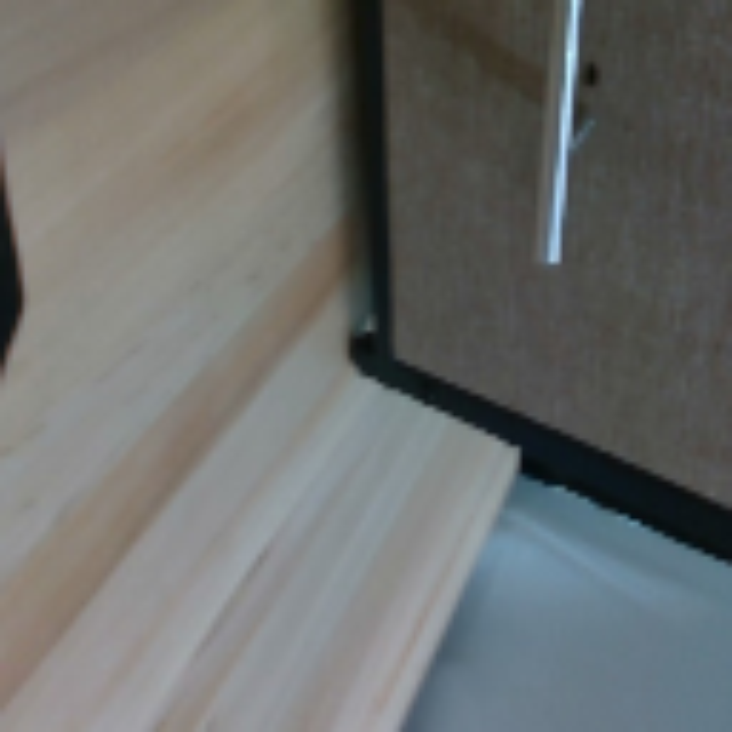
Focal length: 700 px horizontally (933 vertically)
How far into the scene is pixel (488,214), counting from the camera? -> roughly 33.1 cm
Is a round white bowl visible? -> no
